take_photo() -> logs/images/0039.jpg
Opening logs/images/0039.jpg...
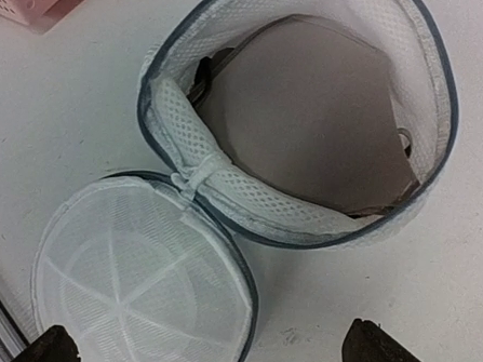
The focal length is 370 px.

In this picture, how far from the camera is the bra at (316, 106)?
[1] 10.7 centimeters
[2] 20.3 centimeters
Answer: [2]
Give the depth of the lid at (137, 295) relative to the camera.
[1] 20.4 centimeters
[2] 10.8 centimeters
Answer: [1]
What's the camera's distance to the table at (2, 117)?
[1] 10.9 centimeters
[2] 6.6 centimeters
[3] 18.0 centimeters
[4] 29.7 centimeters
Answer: [4]
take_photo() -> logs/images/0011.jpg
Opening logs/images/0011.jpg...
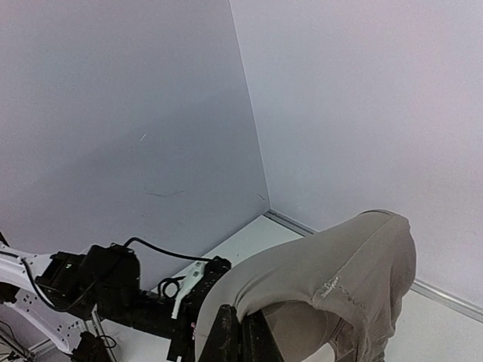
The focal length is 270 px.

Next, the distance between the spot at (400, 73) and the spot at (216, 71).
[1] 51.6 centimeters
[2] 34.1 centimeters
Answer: [1]
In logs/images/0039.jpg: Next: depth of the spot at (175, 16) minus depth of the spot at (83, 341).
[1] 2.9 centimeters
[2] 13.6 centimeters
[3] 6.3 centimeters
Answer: [2]
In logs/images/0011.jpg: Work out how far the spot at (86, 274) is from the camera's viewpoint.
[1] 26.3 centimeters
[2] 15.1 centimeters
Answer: [1]
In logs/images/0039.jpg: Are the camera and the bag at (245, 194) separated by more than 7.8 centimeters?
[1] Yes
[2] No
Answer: [1]
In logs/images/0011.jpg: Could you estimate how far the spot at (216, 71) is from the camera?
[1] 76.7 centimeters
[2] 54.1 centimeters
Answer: [1]
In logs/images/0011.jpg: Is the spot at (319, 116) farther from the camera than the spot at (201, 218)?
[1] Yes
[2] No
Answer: [2]
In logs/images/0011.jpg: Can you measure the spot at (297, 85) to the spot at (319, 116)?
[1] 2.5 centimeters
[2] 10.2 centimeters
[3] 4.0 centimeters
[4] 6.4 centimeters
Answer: [2]
